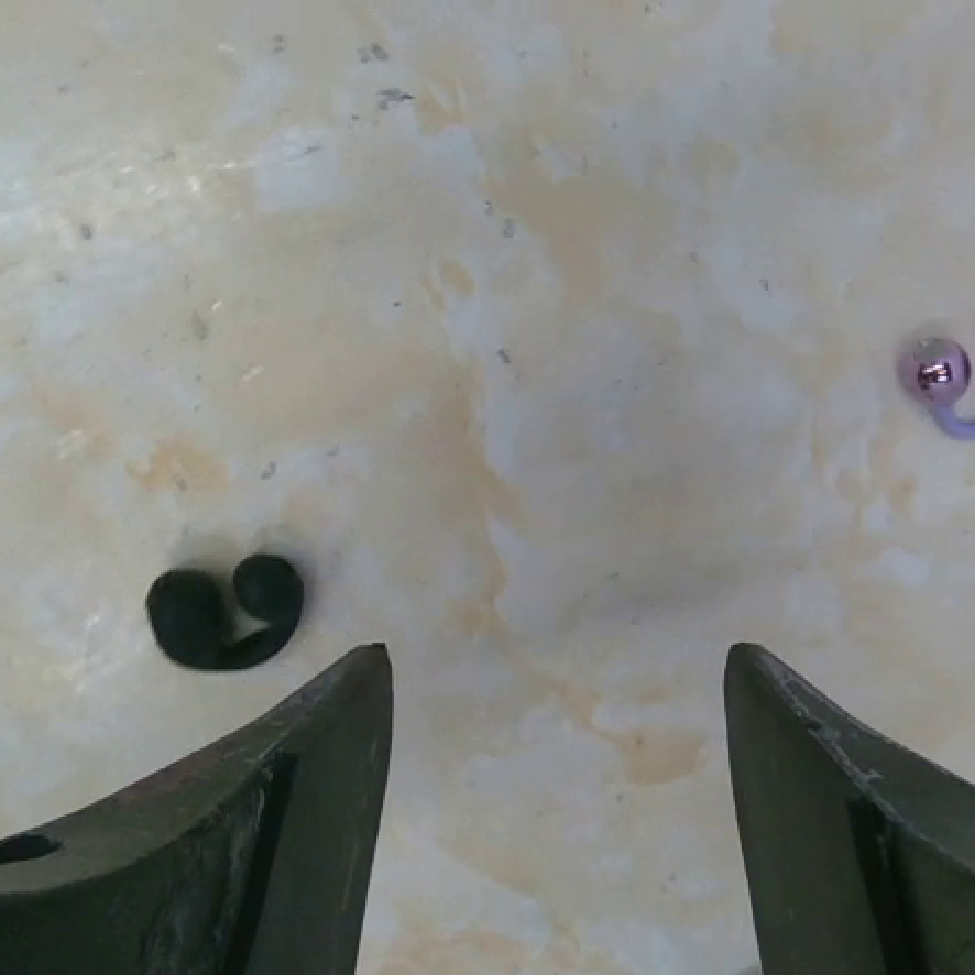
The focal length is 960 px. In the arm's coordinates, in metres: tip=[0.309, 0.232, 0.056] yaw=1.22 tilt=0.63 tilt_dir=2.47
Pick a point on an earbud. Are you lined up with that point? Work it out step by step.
Earbud: pixel (190, 621)
Where the gripper would land, going straight down: (514, 582)
Error right in the image ≈ -0.059 m
Error up in the image ≈ -0.001 m
Image right, in the arm's axes = (cos(yaw), sin(yaw)) = (cos(1.22), sin(1.22)) = (0.344, 0.939)
Image up, in the arm's axes = (-sin(yaw), cos(yaw)) = (-0.939, 0.344)
Move = error right × image right + error up × image up = -0.059 × (0.344, 0.939) + (-0.001) × (-0.939, 0.344) = (-0.019, -0.056) m
Goal = tip + move = (0.309, 0.232) + (-0.019, -0.056) = (0.290, 0.176) m
Distance to move = √((-0.019)² + (-0.056)²) = 0.059 m
Lined up (within 0.02 m)? 0.059 ≥ 0.02, so no
